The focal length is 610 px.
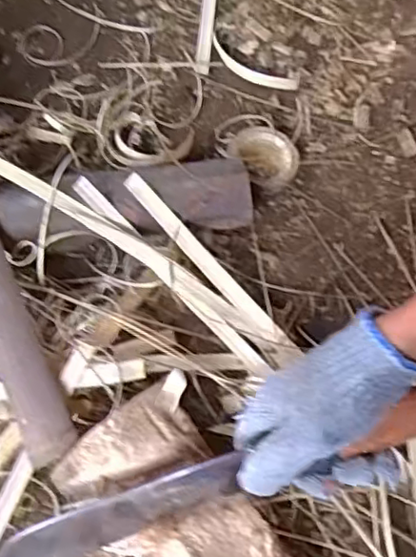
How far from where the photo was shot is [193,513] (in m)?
0.453

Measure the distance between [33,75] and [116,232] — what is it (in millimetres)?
260

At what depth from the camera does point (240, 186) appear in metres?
0.534

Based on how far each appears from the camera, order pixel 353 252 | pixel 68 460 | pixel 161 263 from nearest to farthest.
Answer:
pixel 68 460 → pixel 161 263 → pixel 353 252

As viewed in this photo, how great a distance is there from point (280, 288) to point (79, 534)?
268 millimetres

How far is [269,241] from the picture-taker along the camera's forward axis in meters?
0.600

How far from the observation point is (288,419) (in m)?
0.405

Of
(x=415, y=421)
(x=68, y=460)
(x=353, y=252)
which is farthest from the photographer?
(x=353, y=252)

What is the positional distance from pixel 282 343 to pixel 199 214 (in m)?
0.136

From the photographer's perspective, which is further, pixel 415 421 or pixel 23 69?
pixel 23 69

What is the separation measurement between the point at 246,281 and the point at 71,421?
0.197m

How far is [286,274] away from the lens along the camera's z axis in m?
0.582

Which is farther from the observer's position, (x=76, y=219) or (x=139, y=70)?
(x=139, y=70)

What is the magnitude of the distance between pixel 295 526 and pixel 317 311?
18.4cm

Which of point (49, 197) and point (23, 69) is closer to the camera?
point (49, 197)

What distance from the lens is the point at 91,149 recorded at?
0.636 metres

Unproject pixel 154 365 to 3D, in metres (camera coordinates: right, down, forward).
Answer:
(-0.046, 0.074, 0.522)

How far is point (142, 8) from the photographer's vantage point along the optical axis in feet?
2.336

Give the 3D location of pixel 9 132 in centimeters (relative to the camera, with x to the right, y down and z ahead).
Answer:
(-21.4, -15.7, 64.2)

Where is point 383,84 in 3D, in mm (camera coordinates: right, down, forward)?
(201, -223, 687)

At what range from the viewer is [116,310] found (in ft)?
1.742

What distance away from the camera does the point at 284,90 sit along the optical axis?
0.682m

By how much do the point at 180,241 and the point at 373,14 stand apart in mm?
412
